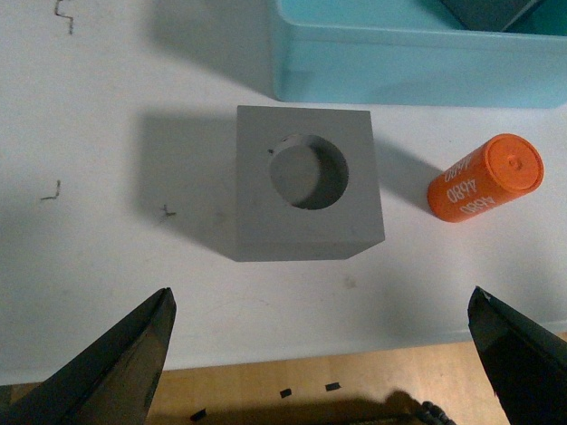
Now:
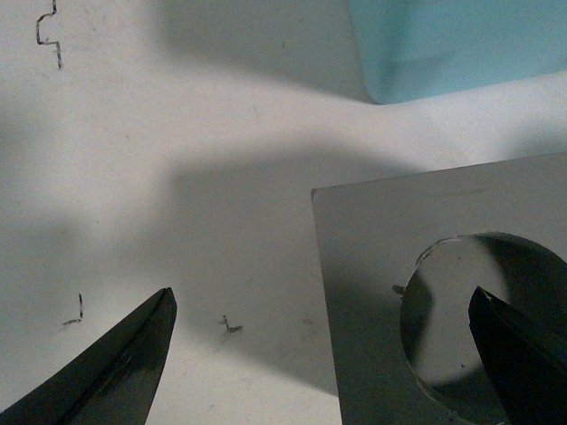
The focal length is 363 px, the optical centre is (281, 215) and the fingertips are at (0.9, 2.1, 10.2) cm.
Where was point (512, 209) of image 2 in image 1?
[323, 129]
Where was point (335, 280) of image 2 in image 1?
[242, 144]
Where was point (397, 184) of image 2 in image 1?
[276, 109]
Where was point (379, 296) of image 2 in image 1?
[261, 153]
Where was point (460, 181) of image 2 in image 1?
[304, 113]
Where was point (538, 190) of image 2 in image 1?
[337, 121]
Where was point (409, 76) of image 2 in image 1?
[294, 82]
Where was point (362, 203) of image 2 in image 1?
[259, 114]
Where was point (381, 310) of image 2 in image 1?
[261, 158]
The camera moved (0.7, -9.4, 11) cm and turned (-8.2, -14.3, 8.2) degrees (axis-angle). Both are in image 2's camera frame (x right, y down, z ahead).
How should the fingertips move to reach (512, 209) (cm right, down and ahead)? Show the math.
In image 1: (323, 129)
Lens distortion: small
Without the rotation = (323, 129) rotated by (8.2, 14.3, -8.2) degrees = (405, 52)
Disparity in y = 52 - 209 = -157 px
Pixels from centre = 52 - 215 = -163 px
Depth = (focal length * move down - pixels from centre * move ahead) / disparity = (363 * (-9.4) - (-163) * 11) / (-157) = (-3412.2 - (-1793)) / (-157) = -1619.2 / (-157) = 10.3 cm
Right of the camera = (x - centre x) * depth / focal length = (512 - 281) * 10.3 / 363 = 6.6 cm
Down from the camera = (y - centre y) * depth / focal length = (209 - 215) * 10.3 / 363 = -0.2 cm
Offset = (right, down, depth) - fingertips = (6.6, -0.2, 10.3) - (0.9, 2.1, 10.2) = (5.7, -2.3, 0.1) cm
If I closed now, would that point be between the fingertips? no
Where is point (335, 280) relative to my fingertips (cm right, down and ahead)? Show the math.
In image 1: (242, 144)
Lens distortion: small
Without the rotation = (242, 144) rotated by (8.2, 14.3, -8.2) degrees = (319, 88)
Disparity in y = 88 - 280 = -192 px
Pixels from centre = 88 - 215 = -127 px
Depth = (focal length * move down - pixels from centre * move ahead) / disparity = (363 * (-9.4) - (-127) * 11) / (-192) = (-3412.2 - (-1397)) / (-192) = -2015.2 / (-192) = 10.5 cm
Right of the camera = (x - centre x) * depth / focal length = (335 - 281) * 10.5 / 363 = 1.6 cm
Down from the camera = (y - centre y) * depth / focal length = (280 - 215) * 10.5 / 363 = 1.9 cm
Offset = (right, down, depth) - fingertips = (1.6, 1.9, 10.5) - (0.9, 2.1, 10.2) = (0.7, -0.2, 0.3) cm
If I closed now, would that point be between the fingertips? yes
